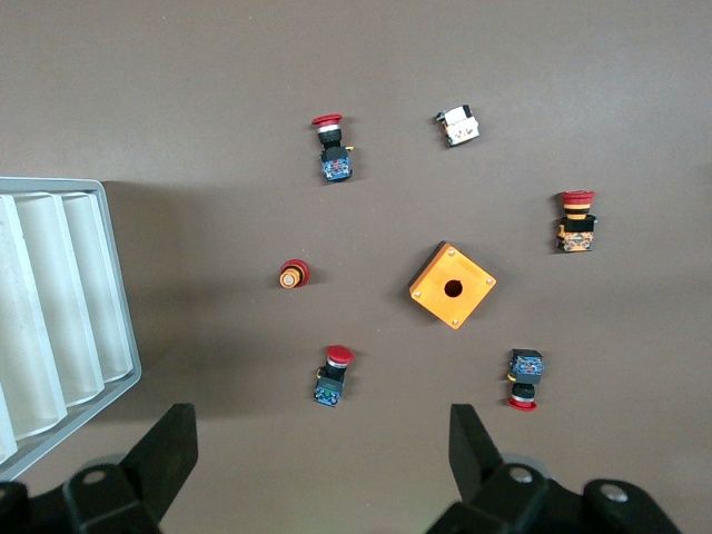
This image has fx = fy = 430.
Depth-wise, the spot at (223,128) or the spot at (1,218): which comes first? spot at (1,218)
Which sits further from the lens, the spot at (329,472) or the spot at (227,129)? spot at (329,472)
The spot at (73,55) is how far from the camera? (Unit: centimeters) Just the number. 54
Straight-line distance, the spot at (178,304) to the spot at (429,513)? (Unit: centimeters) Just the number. 48
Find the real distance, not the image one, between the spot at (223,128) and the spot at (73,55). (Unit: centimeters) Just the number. 21
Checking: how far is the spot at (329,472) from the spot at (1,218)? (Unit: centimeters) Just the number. 52
